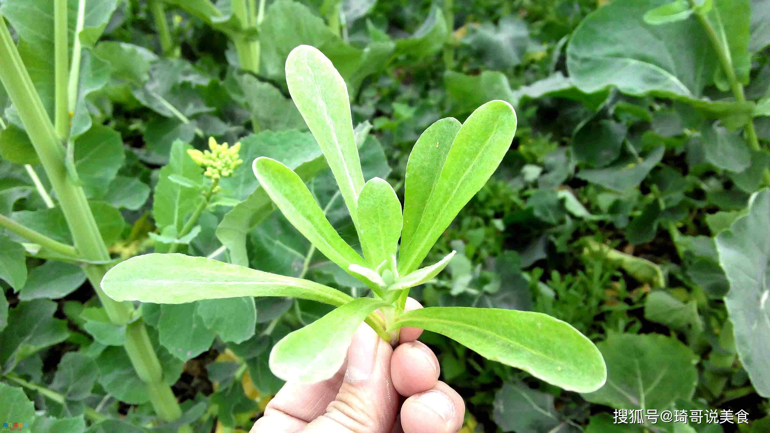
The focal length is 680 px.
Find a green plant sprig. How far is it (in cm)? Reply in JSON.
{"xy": [380, 242], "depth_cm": 27.0}
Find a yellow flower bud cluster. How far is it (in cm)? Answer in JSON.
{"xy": [217, 159], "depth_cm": 32.6}
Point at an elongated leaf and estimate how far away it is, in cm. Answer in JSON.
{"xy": [203, 281], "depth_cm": 24.8}
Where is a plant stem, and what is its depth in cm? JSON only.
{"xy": [194, 216], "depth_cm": 33.4}
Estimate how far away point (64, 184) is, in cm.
33.5
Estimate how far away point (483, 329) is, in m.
0.251
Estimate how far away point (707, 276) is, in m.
0.449
